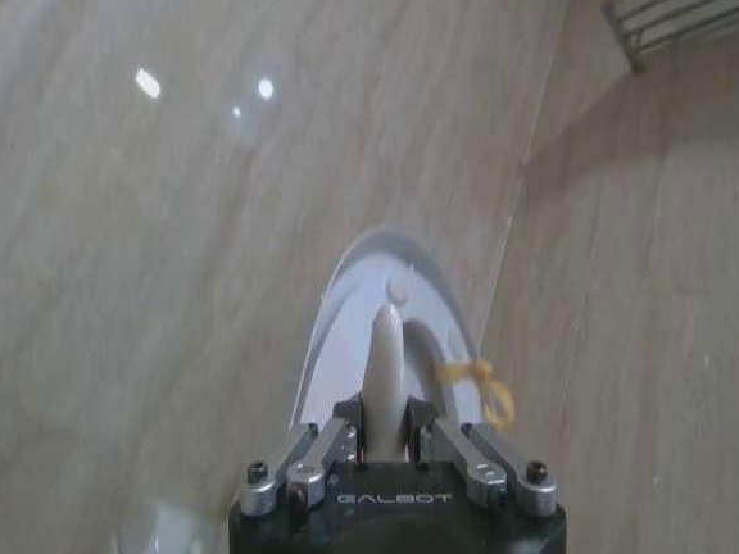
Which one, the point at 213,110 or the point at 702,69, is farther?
the point at 702,69

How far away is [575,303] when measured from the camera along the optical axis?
3.241 feet

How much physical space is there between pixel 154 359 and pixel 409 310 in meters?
0.382

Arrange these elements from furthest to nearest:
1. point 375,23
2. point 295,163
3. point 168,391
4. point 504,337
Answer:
1. point 504,337
2. point 375,23
3. point 295,163
4. point 168,391

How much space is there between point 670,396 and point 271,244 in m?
0.773

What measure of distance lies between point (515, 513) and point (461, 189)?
102.4cm

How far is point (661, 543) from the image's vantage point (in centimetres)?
69.4

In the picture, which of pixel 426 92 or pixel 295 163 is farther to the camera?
pixel 426 92

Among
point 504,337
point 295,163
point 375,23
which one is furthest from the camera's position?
point 504,337

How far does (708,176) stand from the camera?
86.0cm

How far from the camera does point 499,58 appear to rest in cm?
118.9

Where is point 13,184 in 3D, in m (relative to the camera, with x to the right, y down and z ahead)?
(-0.450, -0.088, 0.519)

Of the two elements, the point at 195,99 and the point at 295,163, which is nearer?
the point at 195,99

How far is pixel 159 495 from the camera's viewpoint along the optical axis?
614mm

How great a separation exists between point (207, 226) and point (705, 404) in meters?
0.893

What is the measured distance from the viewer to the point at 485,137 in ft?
3.792

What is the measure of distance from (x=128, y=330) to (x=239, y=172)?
0.262 m

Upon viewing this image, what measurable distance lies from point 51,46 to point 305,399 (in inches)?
19.88

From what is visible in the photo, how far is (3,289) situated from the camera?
504 mm

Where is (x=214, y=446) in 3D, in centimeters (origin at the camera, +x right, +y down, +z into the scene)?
(-25.2, 20.6, 66.5)

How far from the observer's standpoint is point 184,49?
0.675 m

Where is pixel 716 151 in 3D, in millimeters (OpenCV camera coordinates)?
(723, -196, 866)

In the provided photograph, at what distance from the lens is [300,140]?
31.81 inches
